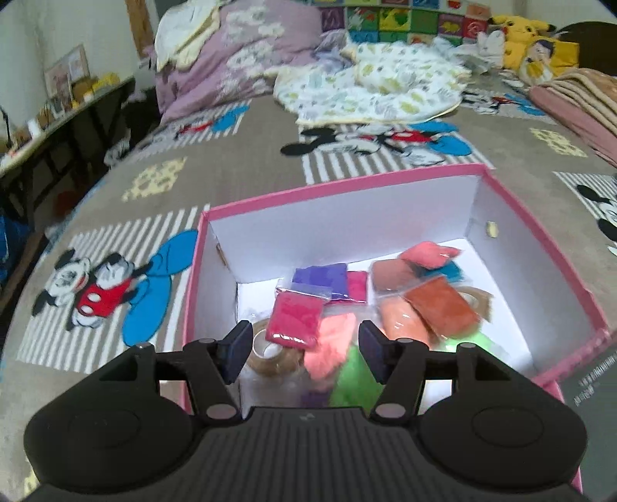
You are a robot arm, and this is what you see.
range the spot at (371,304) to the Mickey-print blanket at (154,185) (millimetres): 508
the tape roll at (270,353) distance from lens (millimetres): 223
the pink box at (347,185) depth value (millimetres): 245
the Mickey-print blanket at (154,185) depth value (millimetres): 536
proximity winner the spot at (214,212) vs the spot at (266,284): spot at (214,212)
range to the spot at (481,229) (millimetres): 277
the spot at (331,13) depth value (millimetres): 1054
